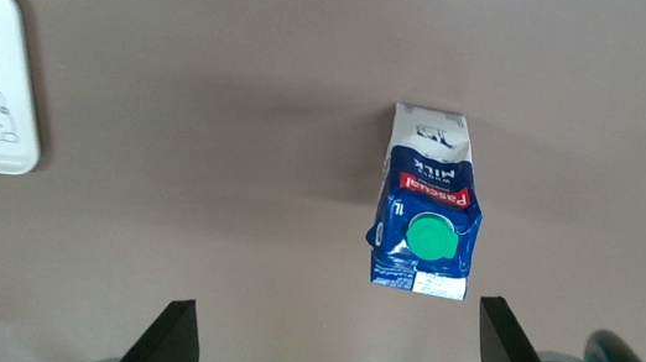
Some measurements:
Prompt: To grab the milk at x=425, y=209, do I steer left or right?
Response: Right.

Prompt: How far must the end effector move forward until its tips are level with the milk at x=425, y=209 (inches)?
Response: 6.9 in.

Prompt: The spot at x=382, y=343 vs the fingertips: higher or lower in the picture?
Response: Lower.

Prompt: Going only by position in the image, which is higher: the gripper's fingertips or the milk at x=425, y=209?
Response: The milk at x=425, y=209.

